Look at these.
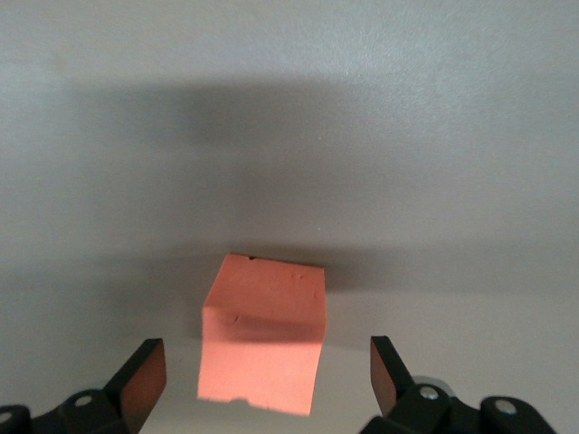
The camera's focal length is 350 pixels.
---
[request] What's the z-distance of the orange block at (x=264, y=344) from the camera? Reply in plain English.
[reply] The distance between the lens and the orange block at (x=264, y=344) is 6.9 in.
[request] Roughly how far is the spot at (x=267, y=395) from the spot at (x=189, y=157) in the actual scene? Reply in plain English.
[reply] Measured in 3D, the distance from the spot at (x=267, y=395) to the spot at (x=189, y=157) is 5.4 in.
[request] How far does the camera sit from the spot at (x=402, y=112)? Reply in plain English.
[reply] The image puts the spot at (x=402, y=112) at a depth of 7.2 in.
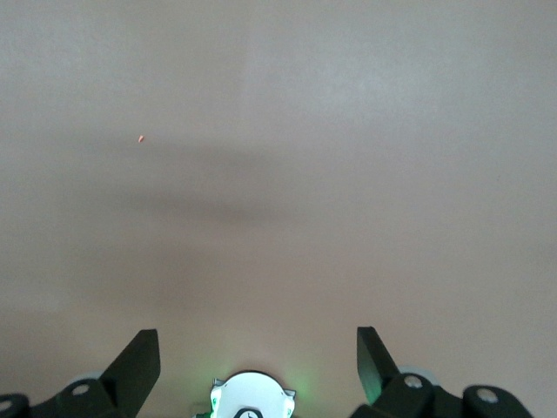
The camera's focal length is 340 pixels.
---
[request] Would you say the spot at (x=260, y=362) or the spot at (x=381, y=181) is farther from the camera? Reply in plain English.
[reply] Of the spot at (x=260, y=362) and the spot at (x=381, y=181), the more distant from the viewpoint is the spot at (x=260, y=362).
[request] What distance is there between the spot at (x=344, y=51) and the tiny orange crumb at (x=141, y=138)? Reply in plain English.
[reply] Between the spot at (x=344, y=51) and the tiny orange crumb at (x=141, y=138), the distance is 14.9 in.
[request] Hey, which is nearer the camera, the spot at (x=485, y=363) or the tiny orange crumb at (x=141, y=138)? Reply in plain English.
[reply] Measured from the camera, the closer of the spot at (x=485, y=363) and the tiny orange crumb at (x=141, y=138) is the tiny orange crumb at (x=141, y=138).
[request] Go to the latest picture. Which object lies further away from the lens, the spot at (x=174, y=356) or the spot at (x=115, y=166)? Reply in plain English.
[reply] For the spot at (x=174, y=356) versus the spot at (x=115, y=166), the deeper object is the spot at (x=174, y=356).
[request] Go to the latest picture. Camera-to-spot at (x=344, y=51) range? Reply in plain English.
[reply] The spot at (x=344, y=51) has a depth from the camera of 21.4 in.
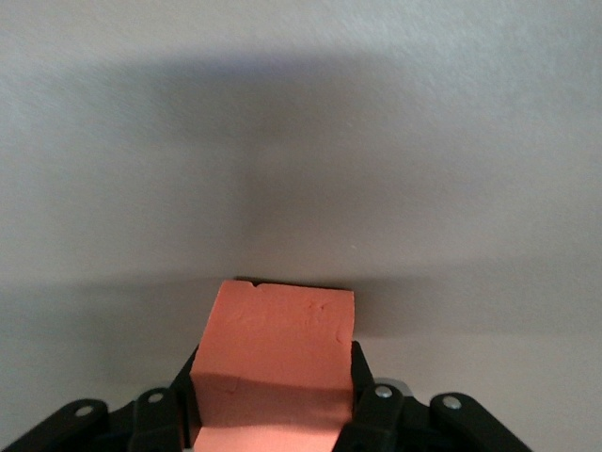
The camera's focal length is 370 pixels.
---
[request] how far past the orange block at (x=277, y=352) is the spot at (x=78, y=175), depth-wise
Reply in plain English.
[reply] The spot at (x=78, y=175) is farther from the camera than the orange block at (x=277, y=352) by 0.8 in.
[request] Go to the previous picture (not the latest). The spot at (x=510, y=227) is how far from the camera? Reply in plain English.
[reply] Along the camera's viewing axis, the spot at (x=510, y=227) is 24.1 in out.
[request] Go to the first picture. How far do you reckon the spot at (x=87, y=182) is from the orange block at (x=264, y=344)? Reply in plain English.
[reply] The estimated distance from the orange block at (x=264, y=344) to the spot at (x=87, y=182) is 5.5 in.
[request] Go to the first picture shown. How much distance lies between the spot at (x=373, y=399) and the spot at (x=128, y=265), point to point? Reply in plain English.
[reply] distance from the spot at (x=373, y=399) to the spot at (x=128, y=265) is roughly 7.5 in
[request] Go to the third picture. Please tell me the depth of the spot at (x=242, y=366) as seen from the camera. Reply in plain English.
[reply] From the look of it, the spot at (x=242, y=366) is 4.9 in from the camera.
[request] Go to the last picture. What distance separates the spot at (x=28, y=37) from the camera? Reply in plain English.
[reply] The distance from the camera to the spot at (x=28, y=37) comes out to 5.1 in.
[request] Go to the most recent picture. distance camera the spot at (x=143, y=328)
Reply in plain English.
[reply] The spot at (x=143, y=328) lies at roughly 7.0 in from the camera.
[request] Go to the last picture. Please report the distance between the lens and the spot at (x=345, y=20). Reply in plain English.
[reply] Seen from the camera, the spot at (x=345, y=20) lies at a depth of 4.8 in.
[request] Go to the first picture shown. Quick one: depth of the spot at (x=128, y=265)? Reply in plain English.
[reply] The scene depth at the spot at (x=128, y=265) is 8.7 in.
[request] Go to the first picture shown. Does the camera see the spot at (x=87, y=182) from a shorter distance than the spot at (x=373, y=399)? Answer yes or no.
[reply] yes
